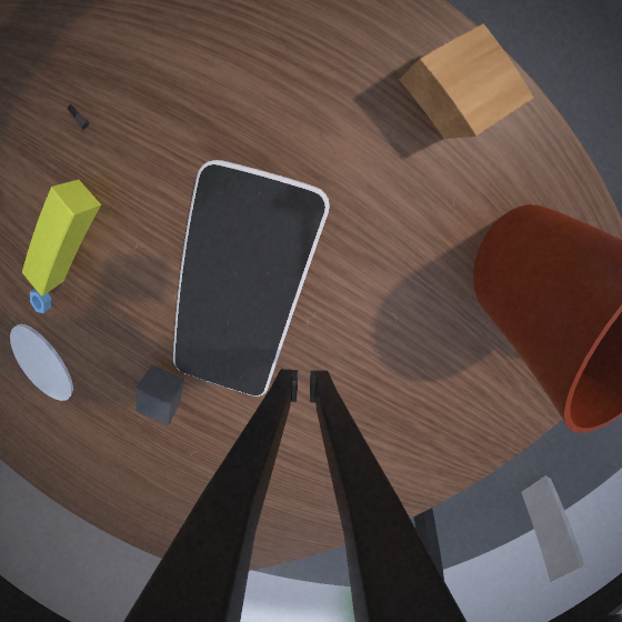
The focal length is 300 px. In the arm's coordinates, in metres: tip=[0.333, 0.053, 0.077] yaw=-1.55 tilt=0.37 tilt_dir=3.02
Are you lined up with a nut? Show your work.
Nut: at (37, 302)
Spot straight below the gripper: (310, 321)
Gap right in the image ≈ -0.232 m
Gap up in the image ≈ 0.003 m
Image right, in the arm's axes = (cos(yaw), sin(yaw)) = (cos(-1.55), sin(-1.55)) = (0.021, -1.000)
Image up, in the arm's axes = (-sin(yaw), cos(yaw)) = (1.000, 0.021)
Move = gap right × image right + gap up × image up = -0.232 × (0.021, -1.000) + 0.003 × (1.000, 0.021) = (-0.002, 0.232) m
Goal = tip + move = (0.333, 0.053) + (-0.002, 0.232) = (0.331, 0.285) m
Length of the move = √((-0.002)² + 0.232²) = 0.232 m
Lined up (within 0.02 m)? 0.232 ≥ 0.02, so no
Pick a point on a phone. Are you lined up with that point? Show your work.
Phone: at (242, 272)
Spot straight below the gripper: (310, 321)
Gap right in the image ≈ -0.037 m
Gap up in the image ≈ 0.033 m
Image right, in the arm's axes = (cos(yaw), sin(yaw)) = (cos(-1.55), sin(-1.55)) = (0.021, -1.000)
Image up, in the arm's axes = (-sin(yaw), cos(yaw)) = (1.000, 0.021)
Move = gap right × image right + gap up × image up = -0.037 × (0.021, -1.000) + 0.033 × (1.000, 0.021) = (0.032, 0.038) m
Goal = tip + move = (0.333, 0.053) + (0.032, 0.038) = (0.365, 0.091) m
Length of the move = √(0.032² + 0.038²) = 0.050 m
Lined up (within 0.02 m)? 0.050 ≥ 0.02, so no
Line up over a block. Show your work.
Block: at (159, 394)
Spot straight below the gripper: (310, 321)
Gap right in the image ≈ -0.104 m
Gap up in the image ≈ -0.055 m
Image right, in the arm's axes = (cos(yaw), sin(yaw)) = (cos(-1.55), sin(-1.55)) = (0.021, -1.000)
Image up, in the arm's axes = (-sin(yaw), cos(yaw)) = (1.000, 0.021)
Move = gap right × image right + gap up × image up = -0.104 × (0.021, -1.000) + (-0.055) × (1.000, 0.021) = (-0.057, 0.103) m
Goal = tip + move = (0.333, 0.053) + (-0.057, 0.103) = (0.276, 0.156) m
Length of the move = √((-0.057)² + 0.103²) = 0.118 m
Lined up before the move (within 0.02 m)? 0.118 ≥ 0.02, so no
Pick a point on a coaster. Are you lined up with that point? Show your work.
Coaster: at (41, 362)
Spot straight below the gripper: (310, 321)
Gap right in the image ≈ -0.274 m
Gap up in the image ≈ -0.070 m
Image right, in the arm's axes = (cos(yaw), sin(yaw)) = (cos(-1.55), sin(-1.55)) = (0.021, -1.000)
Image up, in the arm's axes = (-sin(yaw), cos(yaw)) = (1.000, 0.021)
Move = gap right × image right + gap up × image up = -0.274 × (0.021, -1.000) + (-0.070) × (1.000, 0.021) = (-0.076, 0.273) m
Goal = tip + move = (0.333, 0.053) + (-0.076, 0.273) = (0.257, 0.326) m
Length of the move = √((-0.076)² + 0.273²) = 0.283 m
Lined up (within 0.02 m)? 0.283 ≥ 0.02, so no
